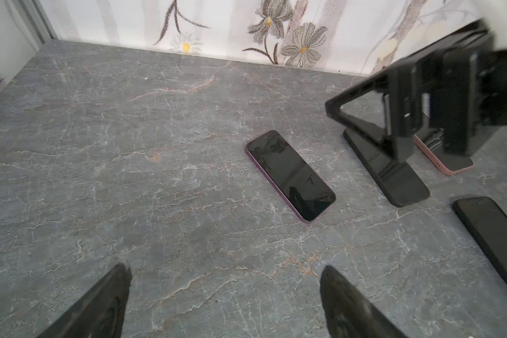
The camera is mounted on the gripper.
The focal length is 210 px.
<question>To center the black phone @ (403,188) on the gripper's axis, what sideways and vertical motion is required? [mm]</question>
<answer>It's 286 millimetres right and 110 millimetres down.</answer>
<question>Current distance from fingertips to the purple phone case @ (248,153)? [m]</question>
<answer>0.257 metres.</answer>
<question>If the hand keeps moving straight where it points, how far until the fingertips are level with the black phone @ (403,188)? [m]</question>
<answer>Close to 0.214 metres.</answer>
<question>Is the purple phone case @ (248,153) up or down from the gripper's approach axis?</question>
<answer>It's down in the gripper's frame.</answer>
